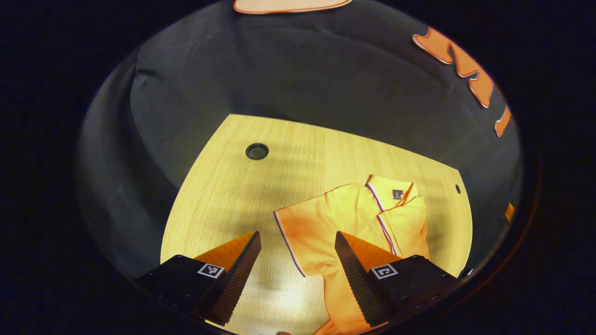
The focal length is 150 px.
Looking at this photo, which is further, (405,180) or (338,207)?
(405,180)

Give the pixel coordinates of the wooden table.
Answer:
[223, 195]

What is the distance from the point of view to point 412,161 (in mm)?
404

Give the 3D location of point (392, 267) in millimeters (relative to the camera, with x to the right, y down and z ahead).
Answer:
(60, 69, 60)

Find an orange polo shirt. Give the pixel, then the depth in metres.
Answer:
[354,218], 0.275 metres

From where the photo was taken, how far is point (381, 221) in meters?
0.265

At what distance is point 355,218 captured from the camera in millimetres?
276

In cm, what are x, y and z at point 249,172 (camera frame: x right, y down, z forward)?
(-10.7, 0.3, 31.3)

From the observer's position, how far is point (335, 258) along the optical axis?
224 mm

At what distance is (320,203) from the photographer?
11.43 inches

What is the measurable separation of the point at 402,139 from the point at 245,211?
1.655ft

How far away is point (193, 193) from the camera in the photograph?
0.849 ft

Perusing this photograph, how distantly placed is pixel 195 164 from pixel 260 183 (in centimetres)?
17.8

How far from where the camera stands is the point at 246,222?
0.815 feet

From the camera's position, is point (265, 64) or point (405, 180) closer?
point (265, 64)

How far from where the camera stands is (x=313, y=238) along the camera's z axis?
245 millimetres

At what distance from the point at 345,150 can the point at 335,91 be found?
180 millimetres

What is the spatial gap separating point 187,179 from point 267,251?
247mm

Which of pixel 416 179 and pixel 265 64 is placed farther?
pixel 416 179
